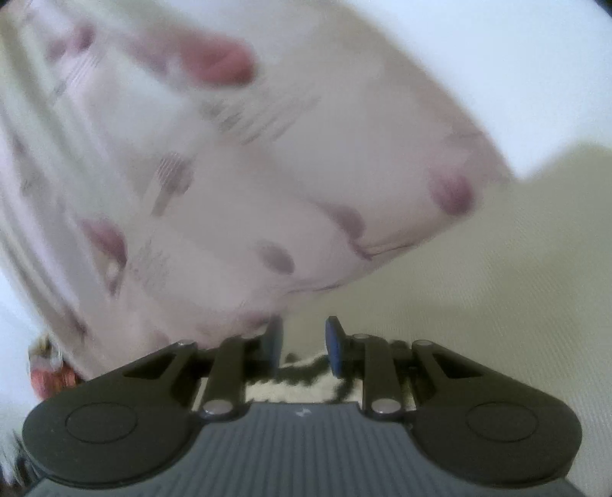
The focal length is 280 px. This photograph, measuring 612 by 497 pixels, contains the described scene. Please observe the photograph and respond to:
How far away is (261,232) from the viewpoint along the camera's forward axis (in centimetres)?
47.2

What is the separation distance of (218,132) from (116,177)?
9.71 inches

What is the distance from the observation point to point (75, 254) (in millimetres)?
645

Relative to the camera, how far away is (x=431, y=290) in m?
0.299

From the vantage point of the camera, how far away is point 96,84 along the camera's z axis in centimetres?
37.7

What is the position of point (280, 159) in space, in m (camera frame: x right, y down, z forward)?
(-0.029, -0.125, 0.359)

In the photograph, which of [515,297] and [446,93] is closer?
[515,297]

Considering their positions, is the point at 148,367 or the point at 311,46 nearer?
the point at 148,367

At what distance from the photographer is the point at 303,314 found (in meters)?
0.487

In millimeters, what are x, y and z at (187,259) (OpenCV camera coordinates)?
(-225, 8, 525)

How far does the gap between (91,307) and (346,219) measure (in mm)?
803

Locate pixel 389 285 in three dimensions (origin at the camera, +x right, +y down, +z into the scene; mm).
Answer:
(116, 41, 368)

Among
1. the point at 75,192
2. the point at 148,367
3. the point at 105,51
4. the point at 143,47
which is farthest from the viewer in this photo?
the point at 75,192

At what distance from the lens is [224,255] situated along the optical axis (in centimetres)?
51.6

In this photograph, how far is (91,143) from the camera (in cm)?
42.3

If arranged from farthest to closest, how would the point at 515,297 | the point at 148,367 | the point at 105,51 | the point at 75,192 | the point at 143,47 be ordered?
1. the point at 75,192
2. the point at 105,51
3. the point at 143,47
4. the point at 515,297
5. the point at 148,367

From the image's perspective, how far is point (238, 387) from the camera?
2.50 inches

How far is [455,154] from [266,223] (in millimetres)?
307

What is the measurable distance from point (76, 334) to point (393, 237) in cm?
135.0

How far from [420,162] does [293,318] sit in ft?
1.095

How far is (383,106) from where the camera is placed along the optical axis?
12.32 inches

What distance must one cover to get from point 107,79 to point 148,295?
1.738ft

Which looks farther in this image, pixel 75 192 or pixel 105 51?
pixel 75 192
